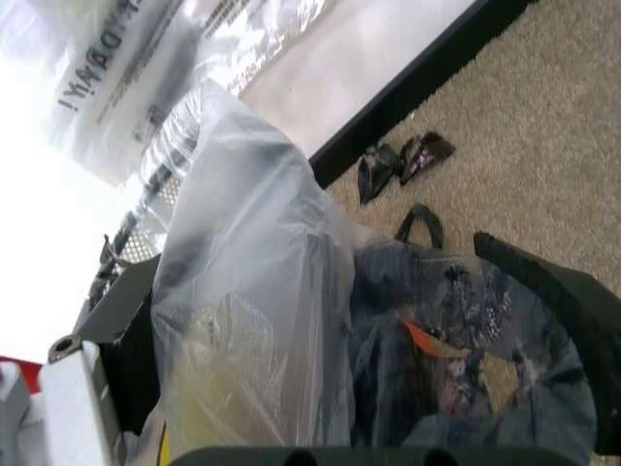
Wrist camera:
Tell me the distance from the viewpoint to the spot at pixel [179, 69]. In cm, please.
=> About 32.5 cm
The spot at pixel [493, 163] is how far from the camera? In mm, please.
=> About 342 mm
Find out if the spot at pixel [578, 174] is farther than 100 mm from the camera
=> Yes
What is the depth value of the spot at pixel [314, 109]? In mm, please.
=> About 414 mm
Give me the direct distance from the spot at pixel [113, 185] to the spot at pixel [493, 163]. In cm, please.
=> About 40.8 cm
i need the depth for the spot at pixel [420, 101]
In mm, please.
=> About 413 mm
